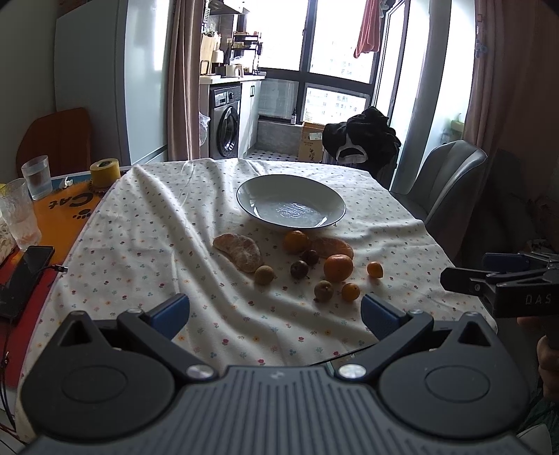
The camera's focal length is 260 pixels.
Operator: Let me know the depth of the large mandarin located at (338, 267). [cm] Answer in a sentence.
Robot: The camera is separated from the large mandarin located at (338, 267) by 36.3 centimeters.
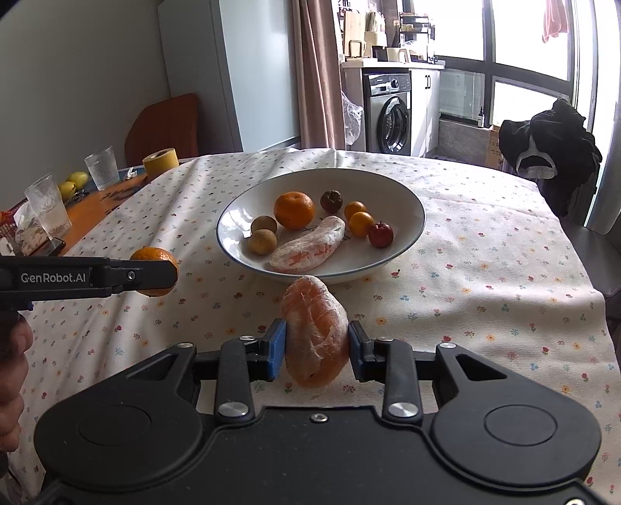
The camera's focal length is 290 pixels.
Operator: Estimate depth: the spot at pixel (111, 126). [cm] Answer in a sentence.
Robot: The range from the camera to the spot at pixel (111, 126) is 100.7 centimeters.
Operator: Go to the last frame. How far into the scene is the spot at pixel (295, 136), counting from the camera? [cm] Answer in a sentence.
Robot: Relative to the camera, the spot at pixel (295, 136) sits at a depth of 124.6 centimeters.
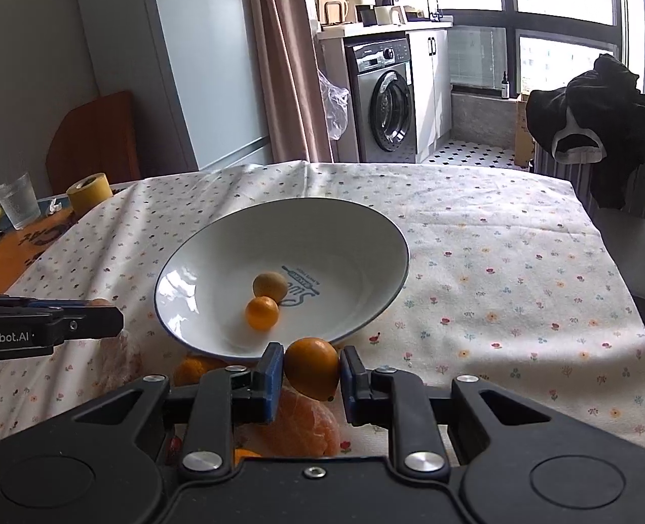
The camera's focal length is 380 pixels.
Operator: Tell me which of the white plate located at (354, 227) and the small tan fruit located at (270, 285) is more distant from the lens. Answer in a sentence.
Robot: Measured from the camera, the farther of the white plate located at (354, 227) and the small tan fruit located at (270, 285) is the white plate.
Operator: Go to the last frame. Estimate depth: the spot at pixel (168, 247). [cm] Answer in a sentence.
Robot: The distance between the lens and the spot at pixel (168, 247) is 42.0 centimeters.
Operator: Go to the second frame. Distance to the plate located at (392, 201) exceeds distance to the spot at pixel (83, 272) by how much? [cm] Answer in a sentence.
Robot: The depth of the plate located at (392, 201) minus the depth of the spot at pixel (83, 272) comes out to 21.3 centimeters.
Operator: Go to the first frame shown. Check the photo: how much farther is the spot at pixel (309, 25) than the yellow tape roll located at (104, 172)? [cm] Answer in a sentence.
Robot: The range offset of the spot at pixel (309, 25) beyond the yellow tape roll located at (104, 172) is 167.4 centimeters.
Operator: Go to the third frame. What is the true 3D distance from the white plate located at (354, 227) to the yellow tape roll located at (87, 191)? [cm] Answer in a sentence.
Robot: The yellow tape roll located at (87, 191) lies at a distance from the white plate located at (354, 227) of about 48.2 centimeters.
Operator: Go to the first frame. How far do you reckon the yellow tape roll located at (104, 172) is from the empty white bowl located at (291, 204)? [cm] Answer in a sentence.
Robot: Measured in 3D, the distance from the yellow tape roll located at (104, 172) to the empty white bowl located at (291, 204) is 46.4 centimeters.
